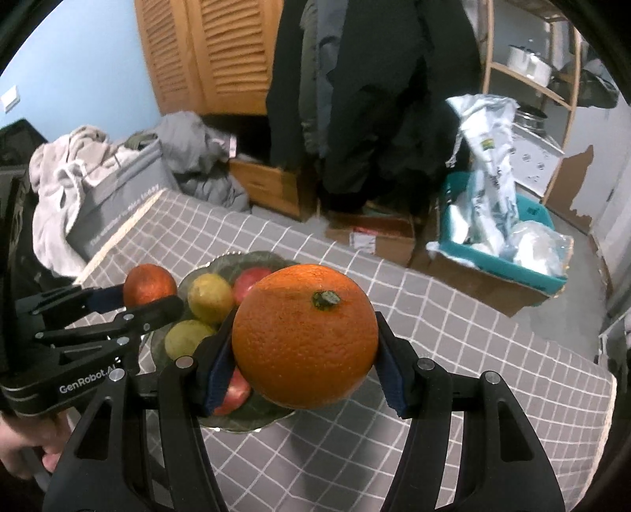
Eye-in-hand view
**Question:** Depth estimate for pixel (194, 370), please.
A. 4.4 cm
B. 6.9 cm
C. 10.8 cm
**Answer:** B.

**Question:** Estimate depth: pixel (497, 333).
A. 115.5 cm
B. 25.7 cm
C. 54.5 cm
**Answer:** B.

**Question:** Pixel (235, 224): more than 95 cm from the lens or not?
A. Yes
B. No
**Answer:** B.

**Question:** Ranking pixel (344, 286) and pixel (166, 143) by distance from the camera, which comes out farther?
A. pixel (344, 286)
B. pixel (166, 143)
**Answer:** B.

